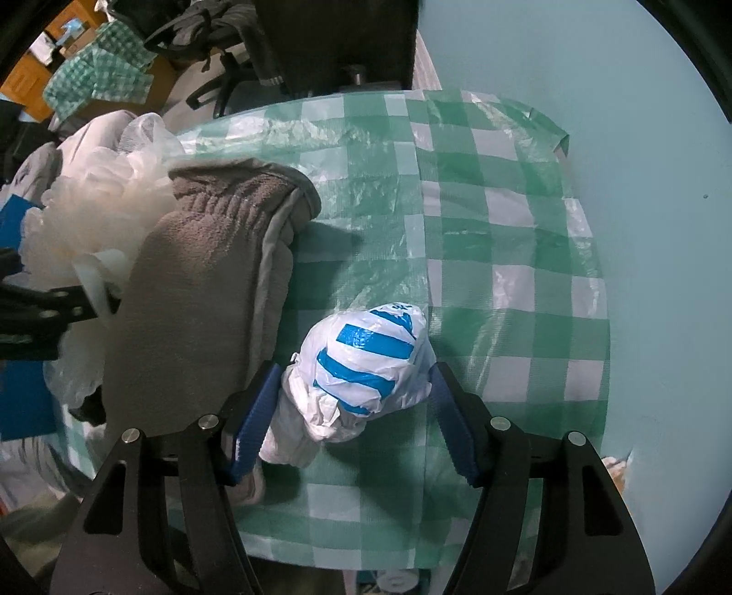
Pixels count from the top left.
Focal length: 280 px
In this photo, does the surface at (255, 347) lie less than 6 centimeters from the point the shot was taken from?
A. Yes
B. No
B.
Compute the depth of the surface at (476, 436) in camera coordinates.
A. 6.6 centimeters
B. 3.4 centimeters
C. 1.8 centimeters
A.
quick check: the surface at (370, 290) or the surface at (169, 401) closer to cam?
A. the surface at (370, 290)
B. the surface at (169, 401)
B.
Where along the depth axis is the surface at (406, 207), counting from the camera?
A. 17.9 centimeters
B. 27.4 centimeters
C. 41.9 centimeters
A.
